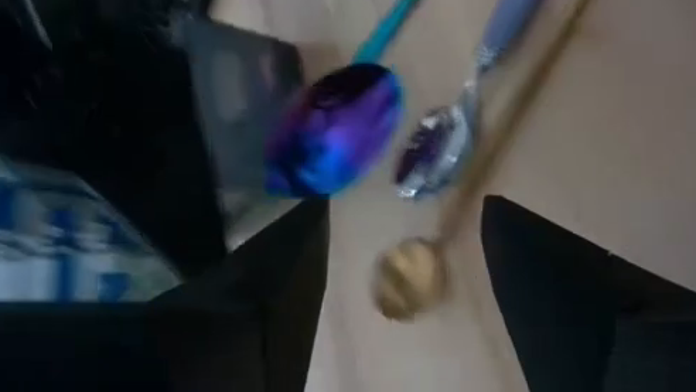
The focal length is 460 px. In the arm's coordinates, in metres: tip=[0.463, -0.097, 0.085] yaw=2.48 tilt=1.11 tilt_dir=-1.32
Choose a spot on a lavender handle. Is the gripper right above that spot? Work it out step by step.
Lavender handle: pixel (508, 30)
Spot straight below the gripper: (607, 228)
Gap right in the image: about -0.022 m
Gap up in the image: about 0.077 m
Image right, in the arm's axes = (cos(yaw), sin(yaw)) = (cos(2.48), sin(2.48)) = (-0.789, 0.614)
Image up, in the arm's axes = (-sin(yaw), cos(yaw)) = (-0.614, -0.789)
Move = gap right * image right + gap up * image up = -0.022 * (-0.789, 0.614) + 0.077 * (-0.614, -0.789) = (-0.030, -0.074) m
New position = tip + move = (0.463, -0.097) + (-0.030, -0.074) = (0.433, -0.171) m
Length of the move = sqrt((-0.030)^2 + (-0.074)^2) = 0.080 m
Lined up (within 0.02 m)? 0.080 >= 0.02, so no
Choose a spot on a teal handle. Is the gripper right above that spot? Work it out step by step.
Teal handle: pixel (371, 51)
Spot straight below the gripper: (607, 228)
Gap right in the image: about -0.124 m
Gap up in the image: about 0.107 m
Image right, in the arm's axes = (cos(yaw), sin(yaw)) = (cos(2.48), sin(2.48)) = (-0.789, 0.614)
Image up, in the arm's axes = (-sin(yaw), cos(yaw)) = (-0.614, -0.789)
Move = gap right * image right + gap up * image up = -0.124 * (-0.789, 0.614) + 0.107 * (-0.614, -0.789) = (0.032, -0.161) m
New position = tip + move = (0.463, -0.097) + (0.032, -0.161) = (0.495, -0.258) m
Length of the move = sqrt(0.032^2 + (-0.161)^2) = 0.164 m
Lined up (within 0.02 m)? 0.164 >= 0.02, so no
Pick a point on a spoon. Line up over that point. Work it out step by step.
Spoon: pixel (440, 145)
Spot straight below the gripper: (607, 228)
Gap right in the image: about -0.064 m
Gap up in the image: about 0.039 m
Image right, in the arm's axes = (cos(yaw), sin(yaw)) = (cos(2.48), sin(2.48)) = (-0.789, 0.614)
Image up, in the arm's axes = (-sin(yaw), cos(yaw)) = (-0.614, -0.789)
Move = gap right * image right + gap up * image up = -0.064 * (-0.789, 0.614) + 0.039 * (-0.614, -0.789) = (0.027, -0.070) m
New position = tip + move = (0.463, -0.097) + (0.027, -0.070) = (0.490, -0.167) m
Length of the move = sqrt(0.027^2 + (-0.070)^2) = 0.075 m
Lined up to begin with (within 0.02 m)? 0.075 >= 0.02, so no
